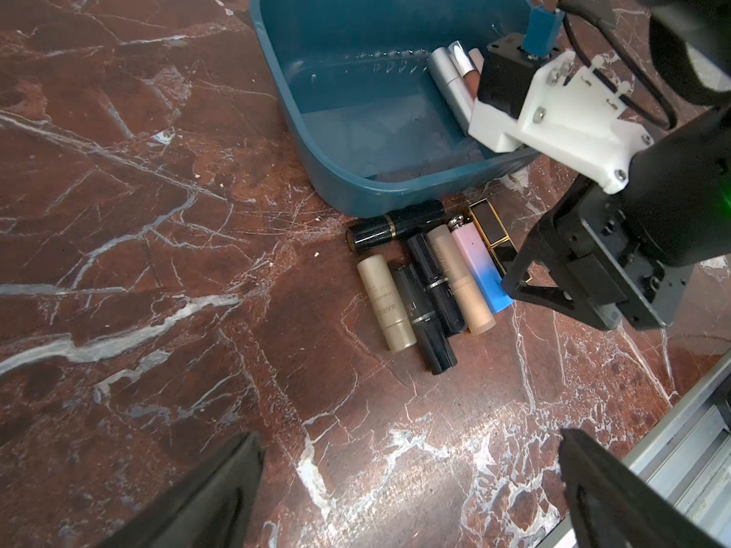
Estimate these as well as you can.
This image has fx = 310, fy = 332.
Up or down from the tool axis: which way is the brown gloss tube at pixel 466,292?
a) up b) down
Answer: b
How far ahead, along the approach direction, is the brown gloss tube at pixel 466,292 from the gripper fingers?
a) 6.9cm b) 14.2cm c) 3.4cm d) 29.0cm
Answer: b
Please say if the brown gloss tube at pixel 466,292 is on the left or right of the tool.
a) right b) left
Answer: a
